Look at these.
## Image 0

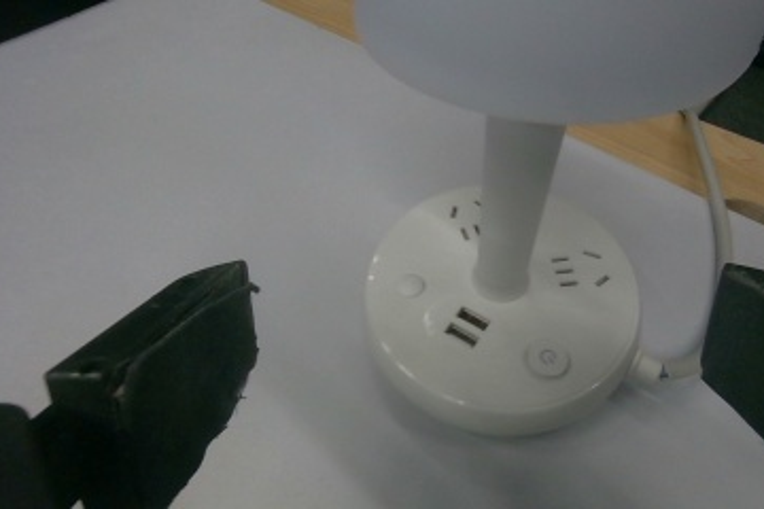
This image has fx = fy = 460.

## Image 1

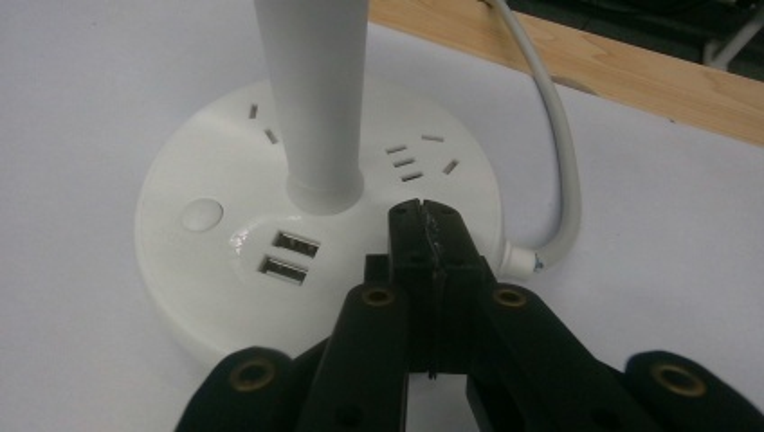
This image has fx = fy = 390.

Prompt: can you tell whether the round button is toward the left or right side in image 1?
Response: left

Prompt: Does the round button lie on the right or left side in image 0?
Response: right

